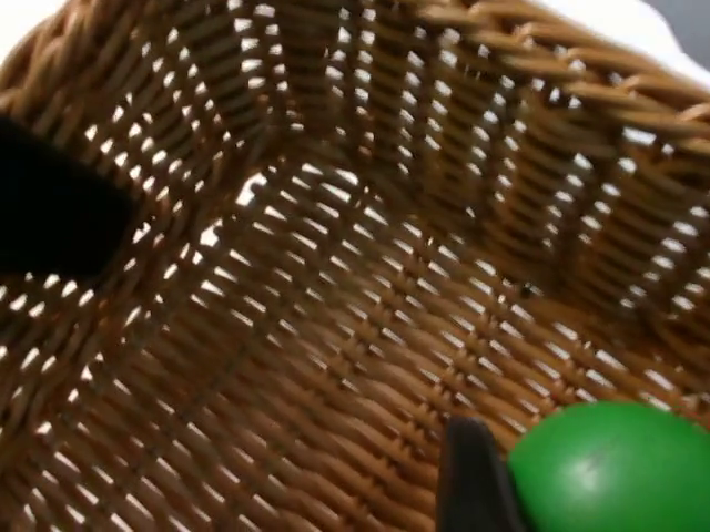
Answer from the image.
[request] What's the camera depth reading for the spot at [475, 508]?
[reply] 9 centimeters or so.
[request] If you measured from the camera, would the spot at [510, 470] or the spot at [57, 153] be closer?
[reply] The spot at [510, 470] is in front.
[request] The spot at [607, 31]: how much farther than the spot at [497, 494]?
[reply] by 32 centimeters
